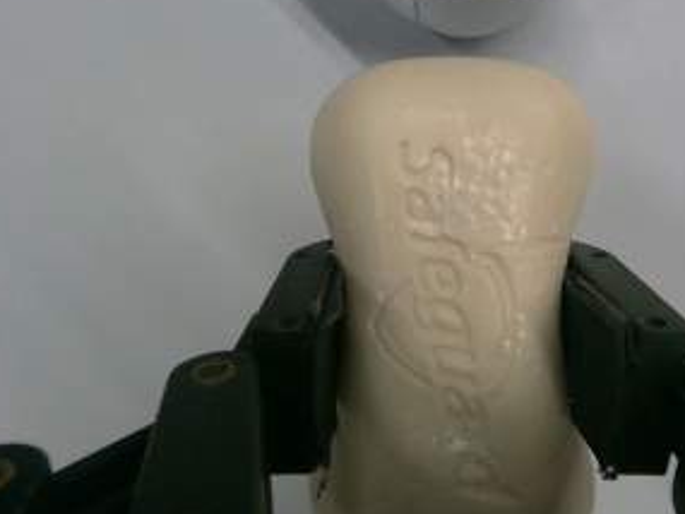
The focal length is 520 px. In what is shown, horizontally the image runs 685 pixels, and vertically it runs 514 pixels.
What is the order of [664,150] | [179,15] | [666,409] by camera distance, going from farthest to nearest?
1. [179,15]
2. [664,150]
3. [666,409]

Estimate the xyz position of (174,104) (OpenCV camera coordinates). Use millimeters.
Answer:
(-69, -64, 226)

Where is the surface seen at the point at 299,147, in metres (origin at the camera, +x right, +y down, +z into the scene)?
(-0.017, -0.044, 0.215)

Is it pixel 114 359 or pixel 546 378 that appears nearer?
pixel 546 378

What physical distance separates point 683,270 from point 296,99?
6.63 inches

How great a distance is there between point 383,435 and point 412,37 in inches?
7.31

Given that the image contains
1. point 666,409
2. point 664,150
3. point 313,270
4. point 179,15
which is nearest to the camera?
point 666,409

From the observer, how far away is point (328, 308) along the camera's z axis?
8.2 cm

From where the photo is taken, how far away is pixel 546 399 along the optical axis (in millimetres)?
79

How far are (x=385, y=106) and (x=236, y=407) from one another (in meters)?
0.05

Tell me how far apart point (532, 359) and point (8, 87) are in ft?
0.81

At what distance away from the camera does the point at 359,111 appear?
0.266ft

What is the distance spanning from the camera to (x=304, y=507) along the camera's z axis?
18.0 cm

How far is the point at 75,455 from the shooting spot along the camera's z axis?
20.3 cm

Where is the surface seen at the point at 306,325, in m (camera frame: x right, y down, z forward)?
(-0.005, 0.009, 0.073)

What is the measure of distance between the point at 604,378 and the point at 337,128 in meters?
0.06

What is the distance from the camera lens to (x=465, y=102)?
0.08 m

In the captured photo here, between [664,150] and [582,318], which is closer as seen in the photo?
[582,318]

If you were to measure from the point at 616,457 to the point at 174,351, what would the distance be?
0.17 m

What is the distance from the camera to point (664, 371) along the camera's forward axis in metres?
0.07

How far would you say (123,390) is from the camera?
0.674 feet

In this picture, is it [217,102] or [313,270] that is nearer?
[313,270]

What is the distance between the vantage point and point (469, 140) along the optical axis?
0.254 feet
